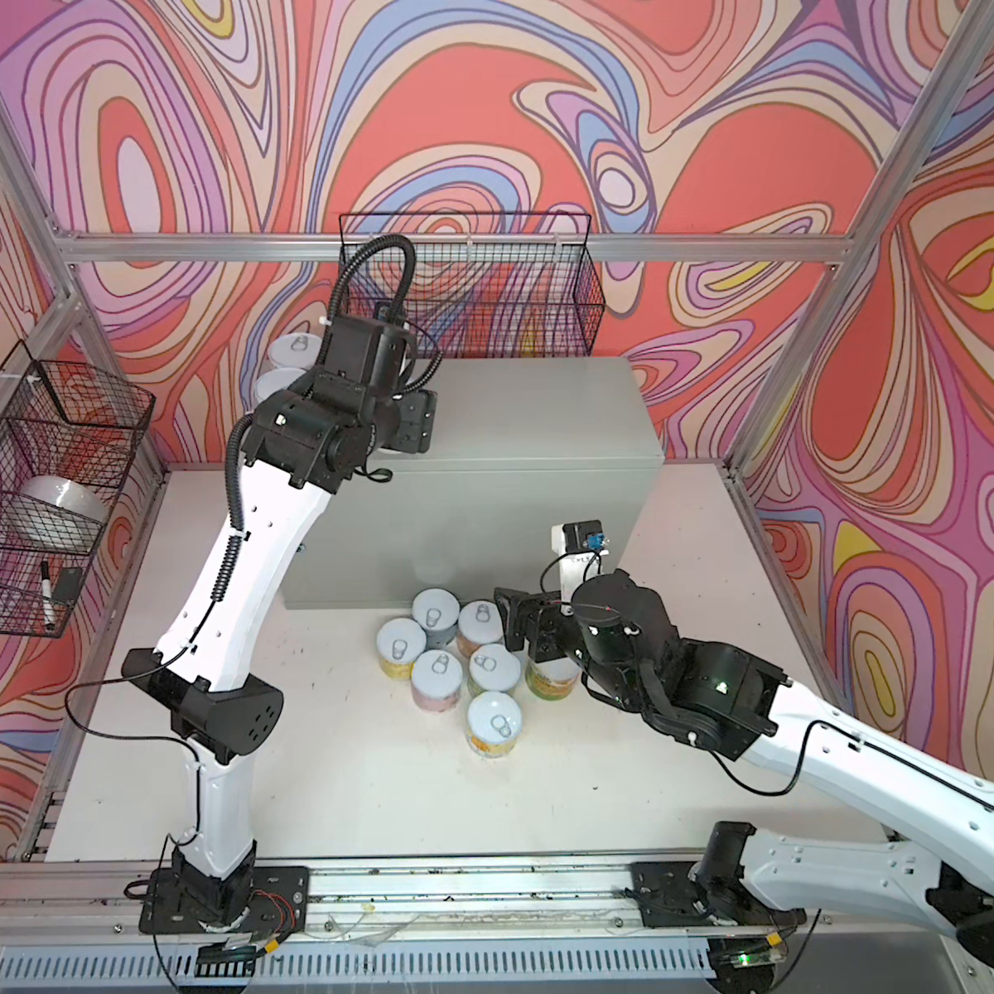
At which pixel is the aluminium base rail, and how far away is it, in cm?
(547, 924), 73.5 cm
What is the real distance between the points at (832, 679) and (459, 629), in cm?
62.6
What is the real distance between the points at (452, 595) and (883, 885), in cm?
60.1
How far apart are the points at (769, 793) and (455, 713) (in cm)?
53.0
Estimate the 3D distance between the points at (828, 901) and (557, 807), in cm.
32.7
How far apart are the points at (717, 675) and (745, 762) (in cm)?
7.4
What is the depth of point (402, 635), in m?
0.924
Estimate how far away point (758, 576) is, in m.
1.082
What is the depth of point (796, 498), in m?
1.101
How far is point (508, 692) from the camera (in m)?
0.868
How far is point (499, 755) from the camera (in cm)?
86.4
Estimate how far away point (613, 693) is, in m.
0.541
